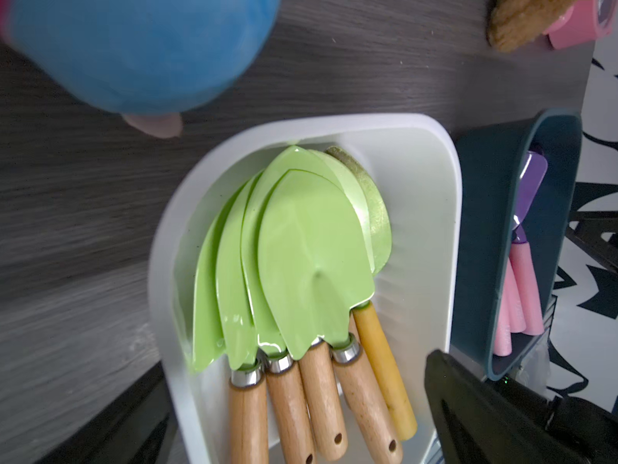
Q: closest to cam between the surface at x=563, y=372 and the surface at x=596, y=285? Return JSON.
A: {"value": "surface at x=596, y=285"}
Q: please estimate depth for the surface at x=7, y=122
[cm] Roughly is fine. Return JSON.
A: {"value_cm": 9}
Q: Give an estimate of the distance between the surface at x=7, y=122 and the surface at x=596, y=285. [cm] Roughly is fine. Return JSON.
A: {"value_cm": 87}
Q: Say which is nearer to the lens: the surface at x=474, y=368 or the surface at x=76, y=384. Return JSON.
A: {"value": "surface at x=76, y=384"}
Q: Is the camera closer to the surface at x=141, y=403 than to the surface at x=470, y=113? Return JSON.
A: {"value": true}
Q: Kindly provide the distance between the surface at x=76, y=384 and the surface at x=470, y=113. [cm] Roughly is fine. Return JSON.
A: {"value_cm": 35}
